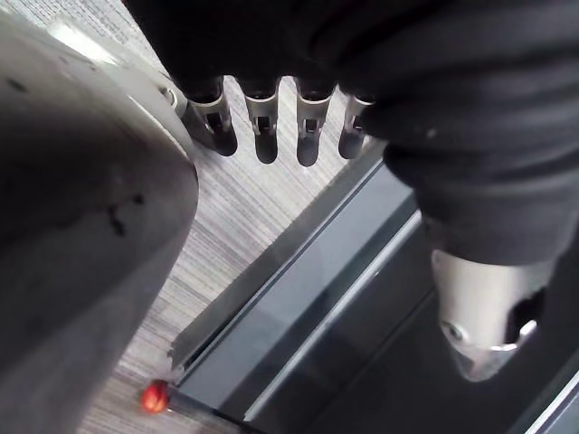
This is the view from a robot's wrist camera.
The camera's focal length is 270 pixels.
Need depth of pixel <239, 38> from the camera. Use cm. Round it. Use a full sentence. -> Pixel <239, 38> is at a depth of 7 centimeters.
Along the viewing direction, how far away is pixel <36, 18>, in cm? Round it. Use a full sentence. -> Seen from the camera, pixel <36, 18> lies at a depth of 44 centimeters.
What's the camera depth reading for pixel <194, 326>, in cm? Round it. Use a full sentence. -> The distance between the lens and pixel <194, 326> is 61 centimeters.
Please give distance of pixel <239, 38> from pixel <437, 274>. Use cm. Round it. Use a full sentence. -> The real-world distance between pixel <239, 38> and pixel <437, 274> is approximately 9 centimeters.
